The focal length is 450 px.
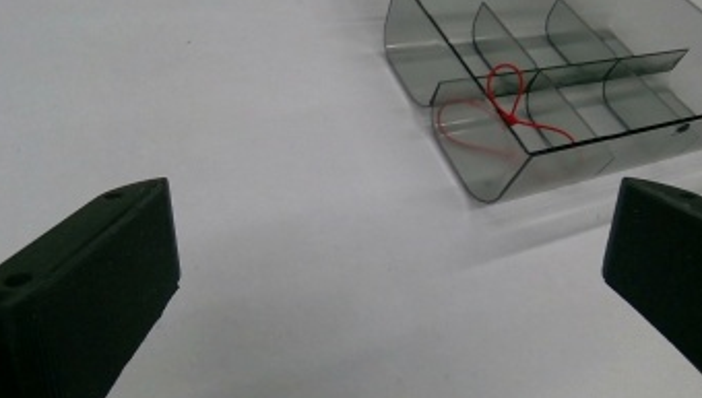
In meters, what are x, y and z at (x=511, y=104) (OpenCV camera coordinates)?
(0.088, -0.052, 0.242)

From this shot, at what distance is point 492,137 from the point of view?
0.591 ft

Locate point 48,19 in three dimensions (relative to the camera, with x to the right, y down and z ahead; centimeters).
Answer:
(-15.4, -9.1, 22.8)

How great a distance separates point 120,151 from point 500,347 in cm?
17.3

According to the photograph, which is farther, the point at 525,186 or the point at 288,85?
the point at 288,85

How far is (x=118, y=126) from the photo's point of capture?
19.8 centimetres

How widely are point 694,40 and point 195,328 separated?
0.31m

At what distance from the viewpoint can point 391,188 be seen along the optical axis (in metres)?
0.20

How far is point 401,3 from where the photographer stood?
22.3 cm

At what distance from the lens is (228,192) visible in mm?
188

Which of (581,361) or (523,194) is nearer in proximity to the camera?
(581,361)

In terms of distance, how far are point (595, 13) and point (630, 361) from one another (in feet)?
0.78

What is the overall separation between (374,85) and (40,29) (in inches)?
6.68

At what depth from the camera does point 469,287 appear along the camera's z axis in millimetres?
181

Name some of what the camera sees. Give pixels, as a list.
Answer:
- red string (511, 120)

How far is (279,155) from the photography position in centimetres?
20.3

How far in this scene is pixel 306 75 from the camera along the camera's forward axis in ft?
0.77

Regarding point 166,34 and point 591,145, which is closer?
point 591,145
